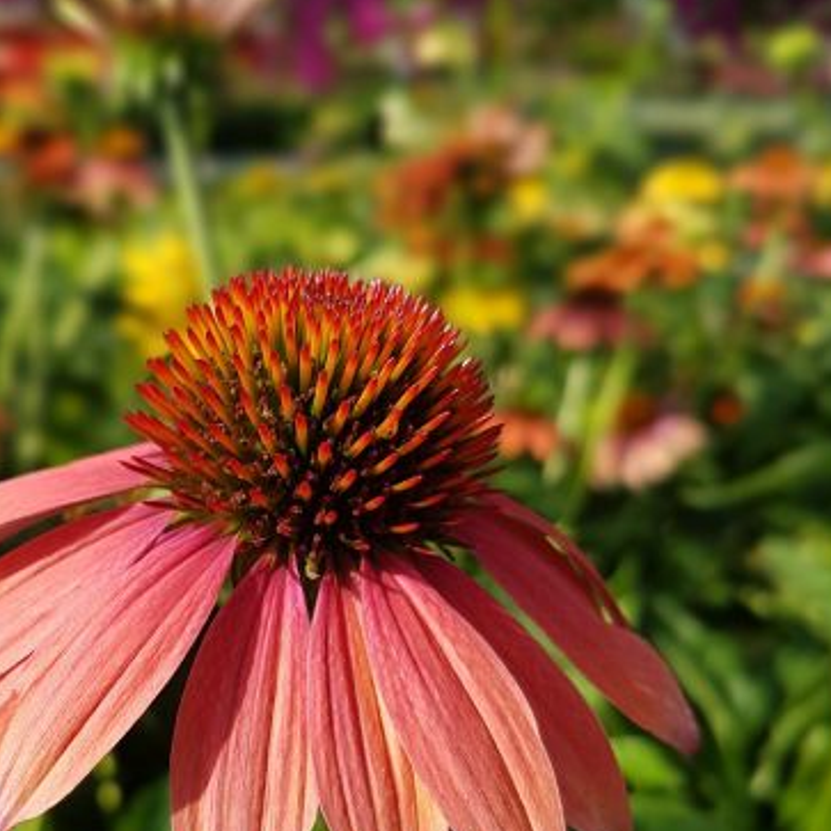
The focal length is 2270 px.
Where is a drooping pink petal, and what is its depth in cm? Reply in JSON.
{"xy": [243, 763], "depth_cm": 20.7}
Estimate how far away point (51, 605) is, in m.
0.220
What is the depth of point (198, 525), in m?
0.231
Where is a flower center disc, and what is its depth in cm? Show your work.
Position in the image: (321, 417)
Edges: (143, 390), (495, 445)
Size in the image = √((495 - 143)² + (445 - 390)²) = 356 px
True size ≈ 3.7 cm
Distance from the camera = focal length · true size / size in the image = 2270 · 3.7 / 356 = 23.6 cm
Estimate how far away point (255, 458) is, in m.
0.234
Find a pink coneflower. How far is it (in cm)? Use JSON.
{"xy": [303, 621], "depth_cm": 21.8}
